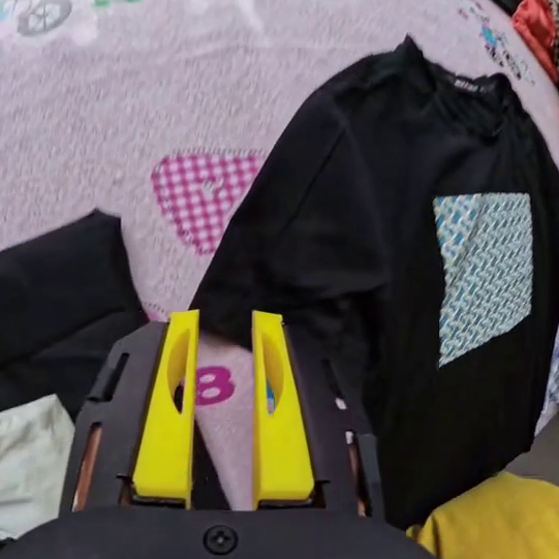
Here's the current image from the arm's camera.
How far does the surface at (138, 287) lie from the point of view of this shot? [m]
The camera is 0.234 m from the surface at (138, 287).
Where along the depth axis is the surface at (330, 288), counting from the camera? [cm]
Around 28.8 cm.
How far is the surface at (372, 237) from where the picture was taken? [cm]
30.6 cm from the camera.
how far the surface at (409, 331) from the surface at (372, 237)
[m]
About 0.130 m.
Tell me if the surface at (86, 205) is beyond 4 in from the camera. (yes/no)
yes
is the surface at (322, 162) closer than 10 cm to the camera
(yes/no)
no
